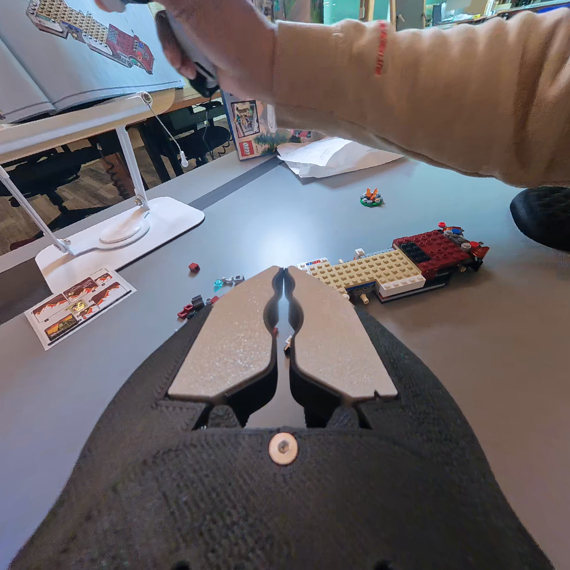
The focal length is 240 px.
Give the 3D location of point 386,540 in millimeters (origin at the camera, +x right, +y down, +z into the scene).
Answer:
(16, 41, 39)

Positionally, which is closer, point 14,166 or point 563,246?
point 563,246

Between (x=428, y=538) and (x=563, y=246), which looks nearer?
(x=428, y=538)

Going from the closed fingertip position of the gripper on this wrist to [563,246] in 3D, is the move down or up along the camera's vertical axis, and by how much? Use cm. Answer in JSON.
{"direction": "up", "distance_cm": 3.1}

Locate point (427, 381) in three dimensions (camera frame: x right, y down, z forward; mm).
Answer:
(41, 27, 68)

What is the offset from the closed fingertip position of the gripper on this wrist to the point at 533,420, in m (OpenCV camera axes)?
(0.158, 0.095, 0.007)

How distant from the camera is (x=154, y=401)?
62 mm

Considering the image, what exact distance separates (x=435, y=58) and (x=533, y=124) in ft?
0.33

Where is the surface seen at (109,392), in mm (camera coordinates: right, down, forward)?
(-147, 90, 200)

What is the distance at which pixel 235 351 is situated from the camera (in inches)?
3.00

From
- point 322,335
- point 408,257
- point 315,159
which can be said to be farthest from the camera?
point 315,159

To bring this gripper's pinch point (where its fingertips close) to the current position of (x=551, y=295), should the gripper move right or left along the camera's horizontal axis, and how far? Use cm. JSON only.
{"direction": "right", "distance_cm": 23.8}

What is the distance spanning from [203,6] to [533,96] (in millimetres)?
269

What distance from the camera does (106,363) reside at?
22.1cm

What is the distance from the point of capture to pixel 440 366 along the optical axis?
182 millimetres

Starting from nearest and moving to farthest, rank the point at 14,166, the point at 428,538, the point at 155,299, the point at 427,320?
the point at 428,538
the point at 427,320
the point at 155,299
the point at 14,166

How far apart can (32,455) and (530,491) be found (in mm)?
319

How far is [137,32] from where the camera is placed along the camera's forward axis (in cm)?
29.7

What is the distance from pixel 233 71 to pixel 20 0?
201 millimetres

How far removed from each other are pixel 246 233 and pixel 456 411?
321 mm

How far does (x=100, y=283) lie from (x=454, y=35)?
43.6 centimetres

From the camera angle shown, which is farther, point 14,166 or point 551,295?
point 14,166

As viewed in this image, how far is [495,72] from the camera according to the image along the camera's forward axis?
0.628 ft

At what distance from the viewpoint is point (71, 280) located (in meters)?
0.31

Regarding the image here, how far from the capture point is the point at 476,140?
0.714 feet

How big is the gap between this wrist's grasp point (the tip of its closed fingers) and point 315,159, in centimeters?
36.3

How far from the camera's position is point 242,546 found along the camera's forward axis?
0.04 meters
